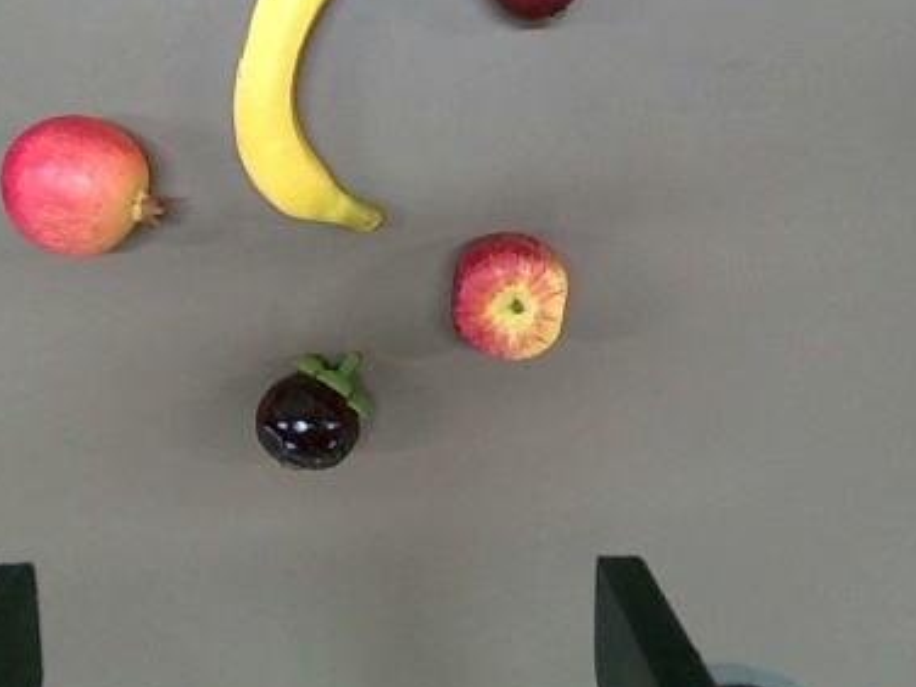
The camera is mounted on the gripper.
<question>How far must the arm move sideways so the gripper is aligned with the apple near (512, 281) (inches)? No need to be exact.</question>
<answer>3 in to the right</answer>
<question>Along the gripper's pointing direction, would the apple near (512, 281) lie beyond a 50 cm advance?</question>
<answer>nope</answer>
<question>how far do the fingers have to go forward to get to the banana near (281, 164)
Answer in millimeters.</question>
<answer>365 mm</answer>
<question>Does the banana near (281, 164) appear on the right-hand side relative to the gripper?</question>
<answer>nope</answer>
